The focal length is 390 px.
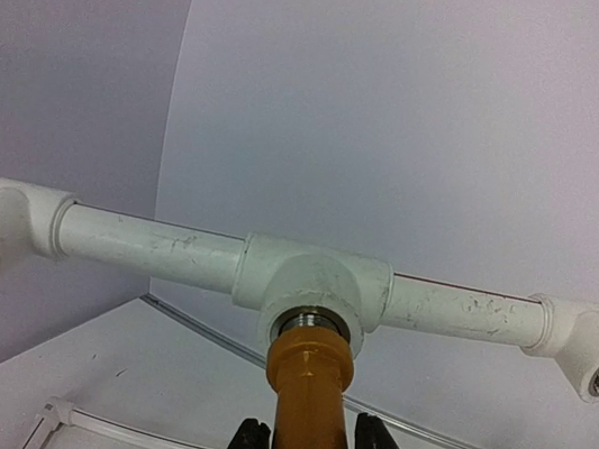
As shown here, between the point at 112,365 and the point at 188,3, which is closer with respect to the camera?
the point at 112,365

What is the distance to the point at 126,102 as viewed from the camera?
0.624m

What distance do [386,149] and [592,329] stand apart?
44.8 centimetres

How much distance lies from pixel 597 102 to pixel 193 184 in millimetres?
700

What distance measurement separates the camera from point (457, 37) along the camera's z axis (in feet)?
1.584

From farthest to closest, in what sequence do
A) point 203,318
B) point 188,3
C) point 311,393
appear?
point 203,318 → point 188,3 → point 311,393

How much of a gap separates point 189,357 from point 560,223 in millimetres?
647

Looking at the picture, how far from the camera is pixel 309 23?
22.57 inches

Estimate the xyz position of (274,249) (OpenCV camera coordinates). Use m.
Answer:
(-0.010, 0.010, 0.157)

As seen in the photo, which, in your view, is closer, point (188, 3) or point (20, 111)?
point (20, 111)

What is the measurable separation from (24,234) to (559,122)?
0.587 meters

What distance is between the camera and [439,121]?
1.704ft

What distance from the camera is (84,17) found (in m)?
0.477

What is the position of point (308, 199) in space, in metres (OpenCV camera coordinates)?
(0.015, -0.041, 0.631)

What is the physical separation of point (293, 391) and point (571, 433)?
2.284ft

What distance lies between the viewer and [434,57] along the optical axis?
504mm

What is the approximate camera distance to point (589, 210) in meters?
0.443

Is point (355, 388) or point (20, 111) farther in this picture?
point (355, 388)

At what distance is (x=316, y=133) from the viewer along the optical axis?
0.604 meters

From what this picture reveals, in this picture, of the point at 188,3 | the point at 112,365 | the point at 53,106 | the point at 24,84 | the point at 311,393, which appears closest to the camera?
the point at 311,393

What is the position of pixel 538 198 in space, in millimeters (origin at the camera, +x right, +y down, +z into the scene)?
(337, -41, 475)

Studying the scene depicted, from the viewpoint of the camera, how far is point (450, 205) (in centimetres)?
53.5

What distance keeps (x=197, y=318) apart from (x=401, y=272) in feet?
1.455
